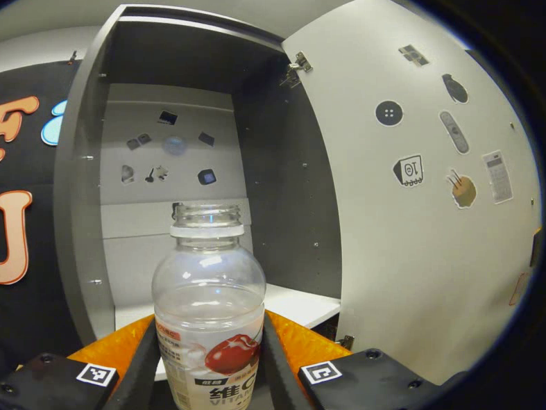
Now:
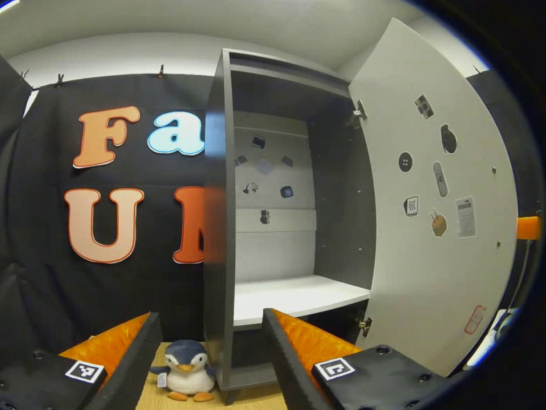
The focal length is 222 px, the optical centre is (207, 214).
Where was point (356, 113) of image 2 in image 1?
[293, 66]
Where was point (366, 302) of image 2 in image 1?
[337, 317]
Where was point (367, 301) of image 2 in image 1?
[338, 316]
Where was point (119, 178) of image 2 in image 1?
[8, 179]
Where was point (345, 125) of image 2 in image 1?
[279, 85]
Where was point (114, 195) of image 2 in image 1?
[0, 201]
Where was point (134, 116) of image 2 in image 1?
[32, 106]
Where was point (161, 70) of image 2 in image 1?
[72, 57]
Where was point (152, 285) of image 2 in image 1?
[58, 310]
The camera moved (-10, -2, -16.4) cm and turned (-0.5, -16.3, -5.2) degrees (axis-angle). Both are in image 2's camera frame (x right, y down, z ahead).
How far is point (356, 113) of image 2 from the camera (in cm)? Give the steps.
In image 1: (293, 66)
Lens distortion: too large to triangulate
Depth: about 41.6 cm
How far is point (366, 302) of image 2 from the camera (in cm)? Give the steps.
In image 1: (337, 317)
Lens distortion: too large to triangulate
Depth: about 38.1 cm
